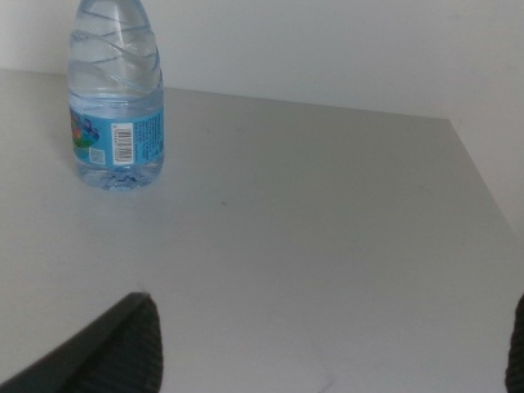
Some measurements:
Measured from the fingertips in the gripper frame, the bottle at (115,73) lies 0.141 m to the left, 0.001 m up and 0.303 m forward.
